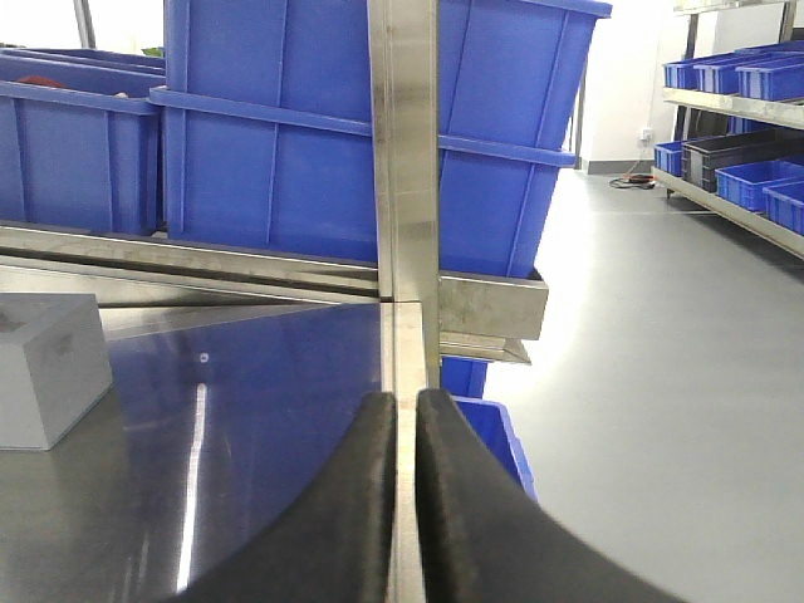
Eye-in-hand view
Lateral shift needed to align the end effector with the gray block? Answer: I'd say 9.3 inches left.
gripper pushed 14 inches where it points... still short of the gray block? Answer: no
